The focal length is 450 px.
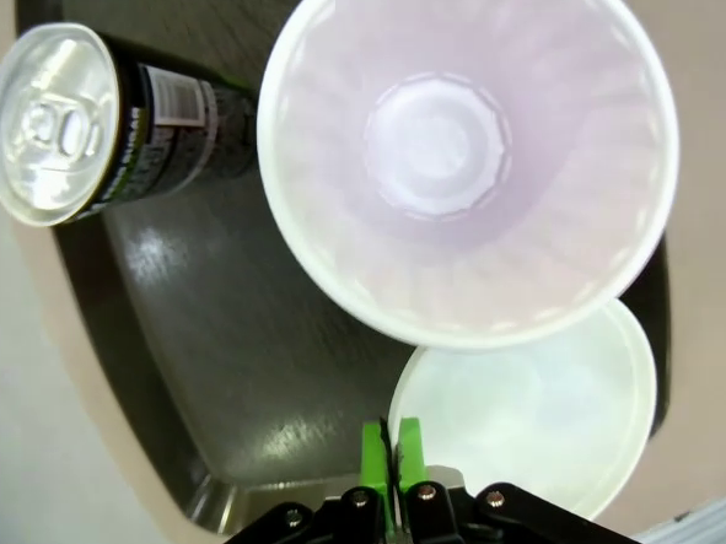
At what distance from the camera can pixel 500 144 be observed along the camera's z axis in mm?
189

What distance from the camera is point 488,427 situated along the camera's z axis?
0.563 ft

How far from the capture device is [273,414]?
233 mm

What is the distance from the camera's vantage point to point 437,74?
17.7cm

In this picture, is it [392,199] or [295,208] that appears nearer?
[295,208]

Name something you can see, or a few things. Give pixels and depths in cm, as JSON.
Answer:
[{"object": "can", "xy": [98, 120], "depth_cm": 9.2}]

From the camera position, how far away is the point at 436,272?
14.2 cm

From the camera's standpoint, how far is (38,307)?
0.704 ft

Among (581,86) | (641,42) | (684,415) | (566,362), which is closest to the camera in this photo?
(641,42)

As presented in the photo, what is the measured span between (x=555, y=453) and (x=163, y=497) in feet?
0.82

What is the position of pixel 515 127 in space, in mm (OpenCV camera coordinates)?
(65, -62, 177)

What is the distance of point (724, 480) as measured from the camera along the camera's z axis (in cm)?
24.6

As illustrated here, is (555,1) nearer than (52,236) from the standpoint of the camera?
Yes

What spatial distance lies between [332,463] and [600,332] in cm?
16.4

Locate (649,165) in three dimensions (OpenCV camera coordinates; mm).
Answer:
(74, -28, 96)

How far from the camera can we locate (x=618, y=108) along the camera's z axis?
0.339ft

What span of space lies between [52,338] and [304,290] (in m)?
0.16

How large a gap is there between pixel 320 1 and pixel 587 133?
0.09m
